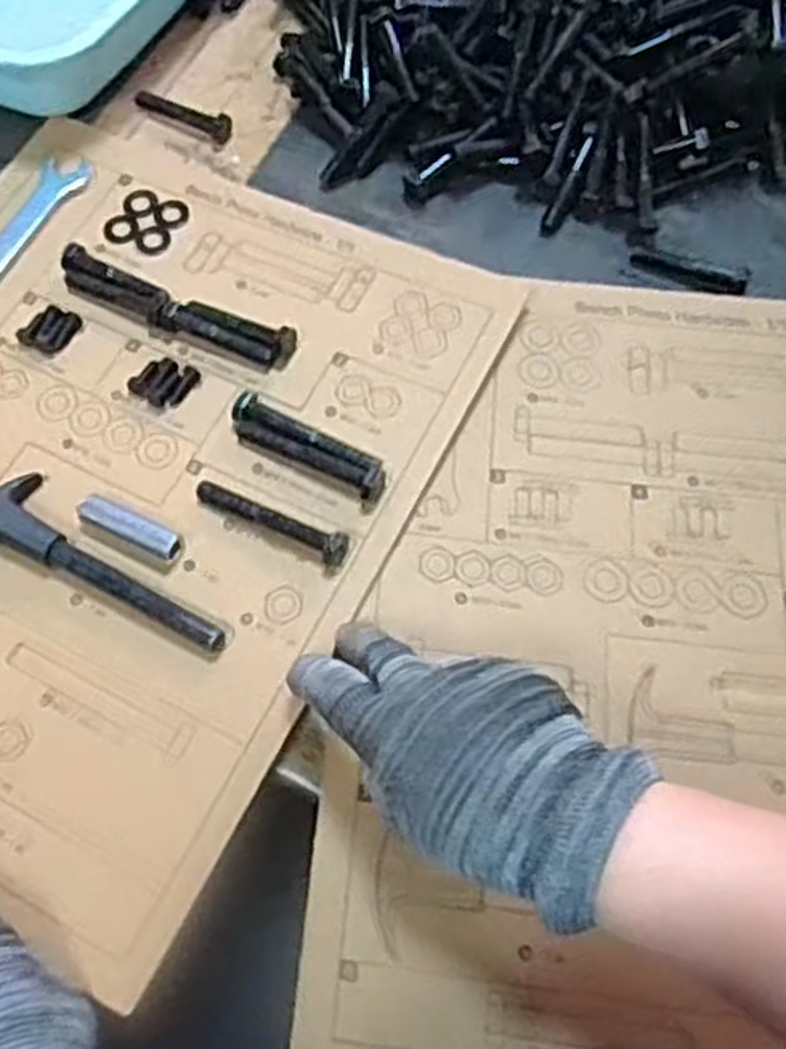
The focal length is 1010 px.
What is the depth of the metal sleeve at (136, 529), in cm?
46.2
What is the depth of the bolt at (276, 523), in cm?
45.6
